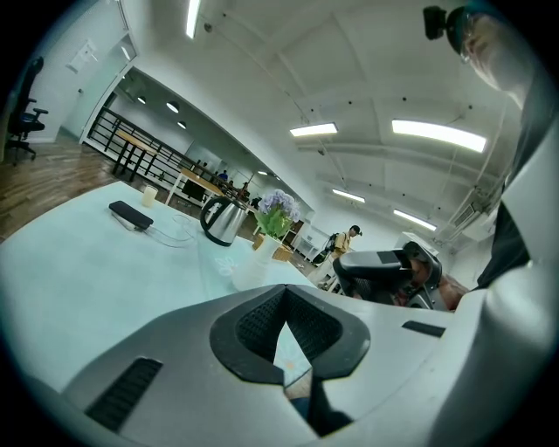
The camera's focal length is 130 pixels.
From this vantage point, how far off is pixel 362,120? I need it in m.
roughly 2.09 metres
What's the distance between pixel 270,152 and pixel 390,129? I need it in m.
roughly 3.30 metres
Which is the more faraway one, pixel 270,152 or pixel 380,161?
pixel 270,152
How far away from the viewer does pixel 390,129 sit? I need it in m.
roughly 1.81 metres
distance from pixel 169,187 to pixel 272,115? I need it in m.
roughly 3.42 metres
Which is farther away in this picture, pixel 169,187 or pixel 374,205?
pixel 374,205
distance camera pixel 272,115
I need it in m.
roughly 3.18 metres
